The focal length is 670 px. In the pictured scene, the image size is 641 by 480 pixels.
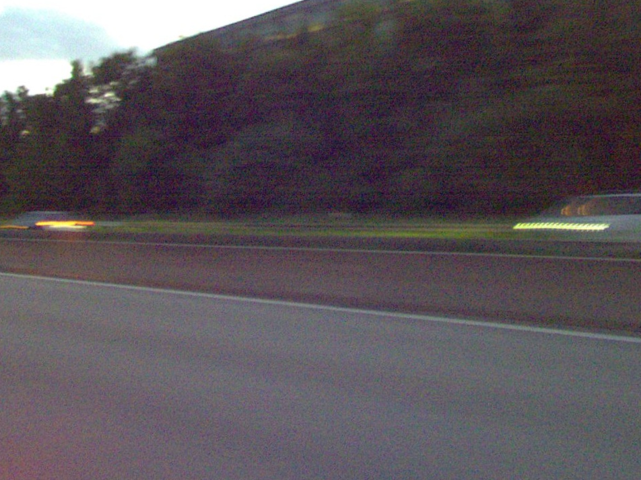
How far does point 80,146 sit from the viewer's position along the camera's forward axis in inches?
2427

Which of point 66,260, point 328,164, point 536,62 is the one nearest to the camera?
point 66,260

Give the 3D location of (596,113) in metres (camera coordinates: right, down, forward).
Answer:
(12.83, -5.78, 32.60)

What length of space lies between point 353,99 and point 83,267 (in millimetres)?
30003

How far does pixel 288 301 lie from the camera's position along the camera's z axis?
1146cm

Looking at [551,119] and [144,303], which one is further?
[551,119]

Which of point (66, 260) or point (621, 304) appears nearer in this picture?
point (621, 304)

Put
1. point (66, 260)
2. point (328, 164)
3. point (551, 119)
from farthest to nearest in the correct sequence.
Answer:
point (328, 164) > point (551, 119) > point (66, 260)

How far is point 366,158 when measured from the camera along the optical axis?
42989mm

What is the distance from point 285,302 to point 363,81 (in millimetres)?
31904

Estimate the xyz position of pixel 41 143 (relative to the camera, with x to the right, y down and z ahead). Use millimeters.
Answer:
(-26244, -8817, 60671)

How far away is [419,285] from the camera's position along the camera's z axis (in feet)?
34.2

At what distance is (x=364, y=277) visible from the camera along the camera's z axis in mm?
11009

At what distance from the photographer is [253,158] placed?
47.2 metres

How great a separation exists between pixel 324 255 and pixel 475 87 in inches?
1193

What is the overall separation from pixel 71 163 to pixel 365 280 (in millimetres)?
53284

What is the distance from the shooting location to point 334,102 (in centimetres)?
4903

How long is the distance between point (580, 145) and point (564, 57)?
6.40 metres

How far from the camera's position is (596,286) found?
9007 mm

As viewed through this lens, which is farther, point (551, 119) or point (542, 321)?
point (551, 119)

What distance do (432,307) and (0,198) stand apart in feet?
232

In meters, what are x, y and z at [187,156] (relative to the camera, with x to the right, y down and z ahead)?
(-10.14, -6.13, 50.14)

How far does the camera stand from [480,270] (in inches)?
390
